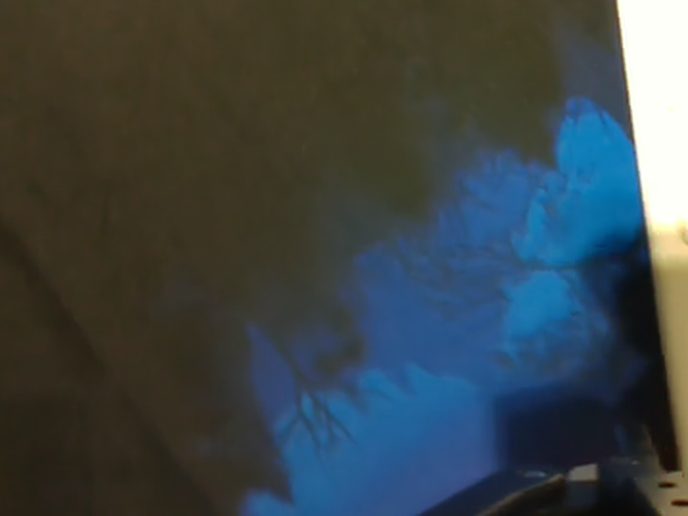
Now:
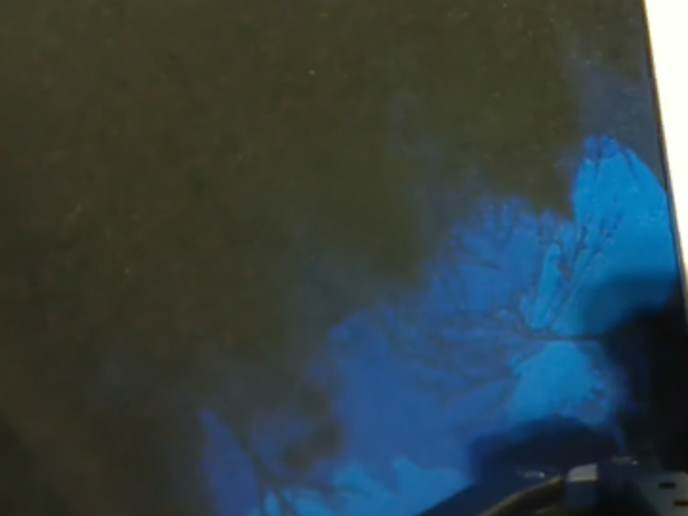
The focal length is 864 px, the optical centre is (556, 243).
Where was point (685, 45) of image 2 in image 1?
[647, 25]
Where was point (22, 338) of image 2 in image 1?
[94, 264]
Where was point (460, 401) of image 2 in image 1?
[462, 319]
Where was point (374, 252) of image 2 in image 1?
[390, 194]
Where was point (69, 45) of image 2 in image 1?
[132, 16]
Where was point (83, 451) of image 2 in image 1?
[147, 358]
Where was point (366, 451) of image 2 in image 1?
[384, 359]
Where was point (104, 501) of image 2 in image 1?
[165, 400]
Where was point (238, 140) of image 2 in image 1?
[275, 99]
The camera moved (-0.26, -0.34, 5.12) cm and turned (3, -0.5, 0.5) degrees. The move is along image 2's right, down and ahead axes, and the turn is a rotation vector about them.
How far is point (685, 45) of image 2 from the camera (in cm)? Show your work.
In image 1: (647, 25)
Lens distortion: small
With the camera's turn undone = (647, 25) rotated by (-3, 0.5, -0.5) degrees = (652, 72)
Parallax in x = 652 − 685 = -33 px
Pixels from centre = 652 − 556 = 96 px
Depth = (focal length × move right − pixels from centre × move ahead) ÷ parallax = (864 × (-0.26) − 96 × 5.12) ÷ (-33) = (-224.64 − 491.52) ÷ (-33) = -716.16 ÷ (-33) = 21.7 cm
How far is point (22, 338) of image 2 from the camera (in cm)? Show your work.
In image 1: (94, 264)
Lens distortion: small
With the camera's turn undone = (94, 264) rotated by (-3, 0.5, -0.5) degrees = (103, 313)
Parallax in x = 103 − 22 = 81 px
Pixels from centre = 103 − 556 = -453 px
Depth = (focal length × move right − pixels from centre × move ahead) ÷ parallax = (864 × (-0.26) − (-453) × 5.12) ÷ 81 = (-224.64 − (-2319.36)) ÷ 81 = 2094.72 ÷ 81 = 25.9 cm
